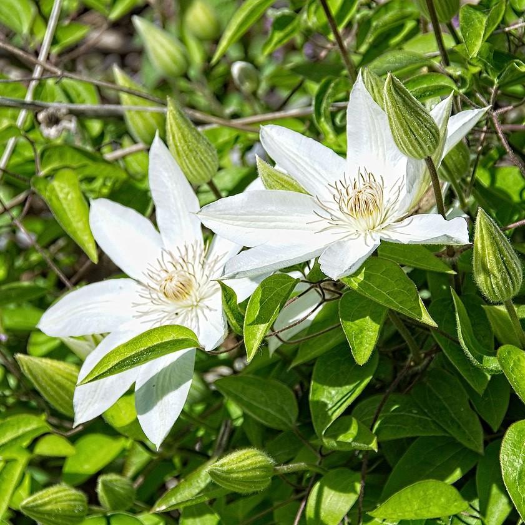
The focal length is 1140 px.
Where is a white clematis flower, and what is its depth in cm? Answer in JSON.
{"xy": [148, 297], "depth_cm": 54.2}
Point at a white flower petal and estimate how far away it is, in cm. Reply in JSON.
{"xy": [261, 217], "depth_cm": 47.7}
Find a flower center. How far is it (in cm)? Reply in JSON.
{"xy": [179, 287], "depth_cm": 53.2}
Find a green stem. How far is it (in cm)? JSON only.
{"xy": [406, 337], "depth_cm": 50.6}
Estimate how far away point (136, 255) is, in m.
0.555
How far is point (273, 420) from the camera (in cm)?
52.6
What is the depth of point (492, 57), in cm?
50.6
